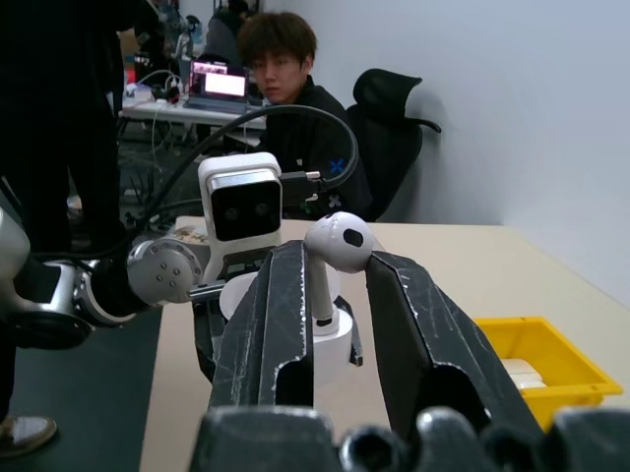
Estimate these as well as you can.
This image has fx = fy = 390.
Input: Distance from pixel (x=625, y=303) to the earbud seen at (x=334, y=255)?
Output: roughly 31.3 inches
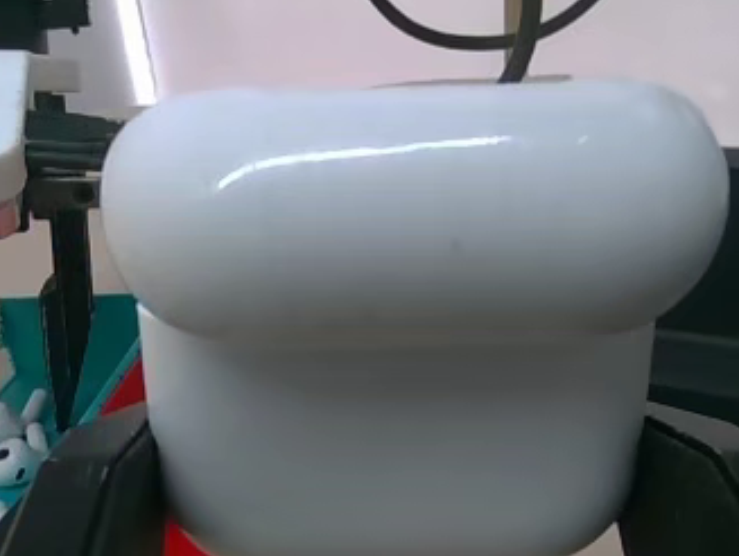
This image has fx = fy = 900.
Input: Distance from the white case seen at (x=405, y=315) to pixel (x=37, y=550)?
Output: roughly 1.3 inches
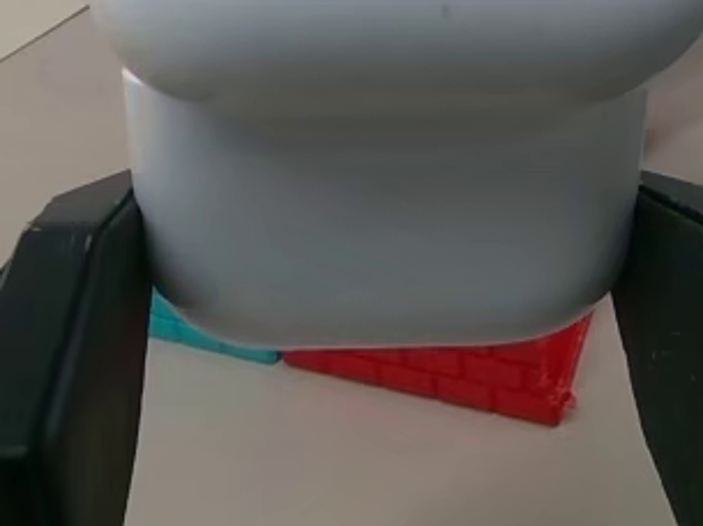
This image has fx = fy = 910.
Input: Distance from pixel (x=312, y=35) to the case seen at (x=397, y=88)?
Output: roughly 0.3 inches
